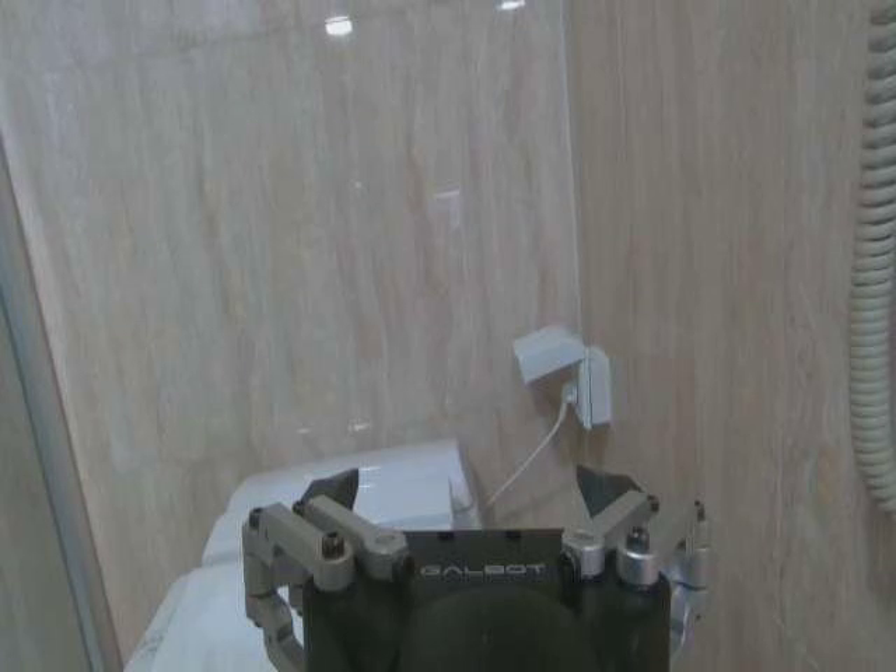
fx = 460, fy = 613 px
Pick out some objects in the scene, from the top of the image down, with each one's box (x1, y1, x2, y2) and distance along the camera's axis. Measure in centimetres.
- white electrical outlet cover: [575, 347, 612, 430]; 79.9 cm
- white toilet: [126, 440, 482, 672]; 58.9 cm

